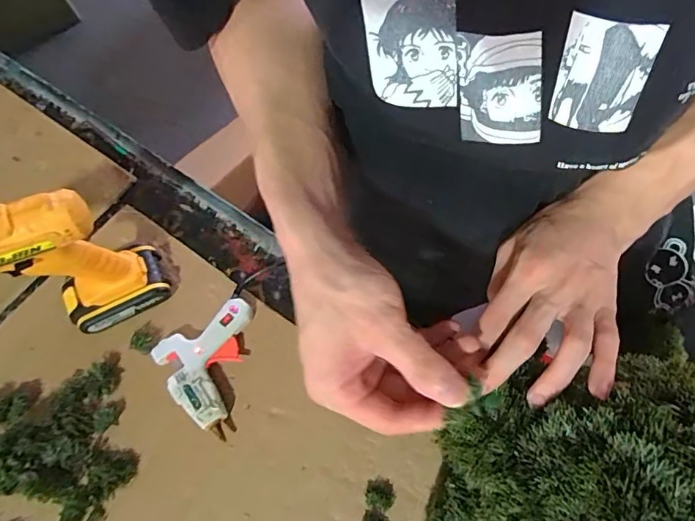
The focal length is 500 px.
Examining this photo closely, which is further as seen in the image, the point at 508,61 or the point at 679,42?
the point at 508,61

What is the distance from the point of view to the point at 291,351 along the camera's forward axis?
2.029 ft

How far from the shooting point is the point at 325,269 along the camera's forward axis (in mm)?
289

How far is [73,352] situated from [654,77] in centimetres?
67.4

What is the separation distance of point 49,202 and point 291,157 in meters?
0.275

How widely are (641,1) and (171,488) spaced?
1.981 ft

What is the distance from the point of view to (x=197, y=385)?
1.920 ft

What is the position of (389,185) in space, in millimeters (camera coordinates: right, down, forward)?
(35, -60, 390)

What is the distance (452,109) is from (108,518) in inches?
21.80

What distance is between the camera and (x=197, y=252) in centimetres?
68.1

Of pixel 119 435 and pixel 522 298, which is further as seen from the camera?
pixel 119 435

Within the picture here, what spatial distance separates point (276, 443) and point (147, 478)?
0.139 m

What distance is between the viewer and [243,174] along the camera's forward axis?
1227 mm

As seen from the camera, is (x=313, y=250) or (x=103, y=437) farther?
(x=103, y=437)

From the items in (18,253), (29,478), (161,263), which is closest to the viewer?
(18,253)

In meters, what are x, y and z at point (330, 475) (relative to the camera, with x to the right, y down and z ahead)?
(-0.015, 0.235, 0.560)

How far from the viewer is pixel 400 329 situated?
279mm

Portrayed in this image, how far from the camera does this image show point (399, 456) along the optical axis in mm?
555

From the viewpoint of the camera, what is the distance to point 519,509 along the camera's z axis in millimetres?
269

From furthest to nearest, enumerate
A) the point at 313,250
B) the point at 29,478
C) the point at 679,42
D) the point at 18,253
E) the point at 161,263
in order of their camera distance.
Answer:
the point at 161,263, the point at 29,478, the point at 18,253, the point at 313,250, the point at 679,42

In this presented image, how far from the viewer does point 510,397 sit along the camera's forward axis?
1.002ft

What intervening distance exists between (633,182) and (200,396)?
487 millimetres

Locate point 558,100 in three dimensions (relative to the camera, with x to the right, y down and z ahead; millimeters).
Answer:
(119, -90, 262)
